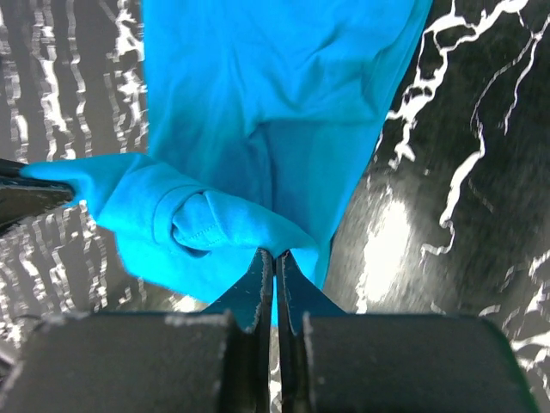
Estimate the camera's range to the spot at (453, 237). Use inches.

8.5 inches.

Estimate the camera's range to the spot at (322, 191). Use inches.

8.9 inches.

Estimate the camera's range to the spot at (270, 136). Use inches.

9.1 inches.

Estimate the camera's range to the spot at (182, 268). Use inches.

10.8 inches.

